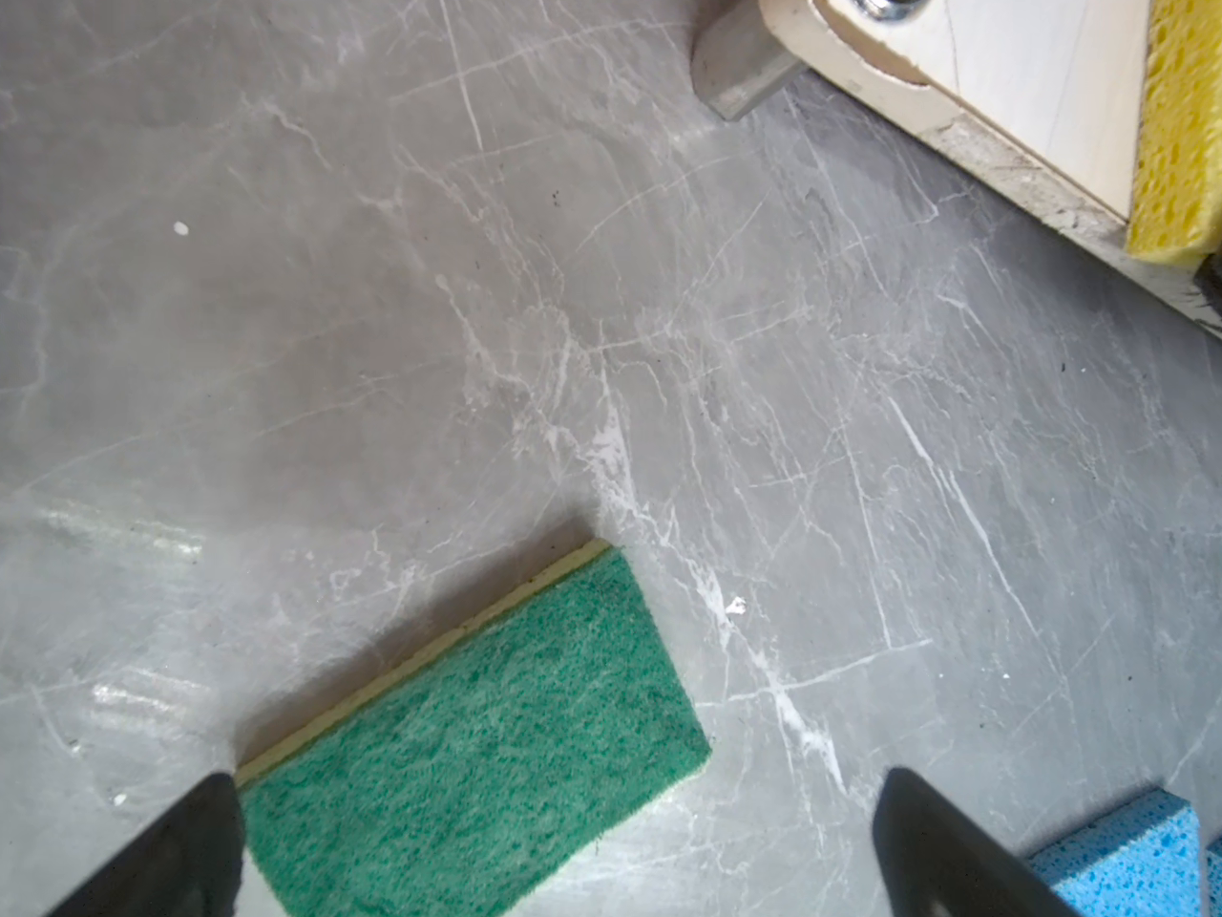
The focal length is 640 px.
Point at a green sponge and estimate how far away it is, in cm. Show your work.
Pixel: (459, 778)
Opposite edges: (407, 663), (546, 876)
Size in pixels = √((546 - 407)² + (876 - 663)²) = 254 px
Physical size ≈ 7.0 cm
Distance = focal length · physical size / size in pixels = 640 · 7.0 / 254 = 17.6 cm
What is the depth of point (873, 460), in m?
0.23
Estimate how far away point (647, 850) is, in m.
0.21
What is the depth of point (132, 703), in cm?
15.8
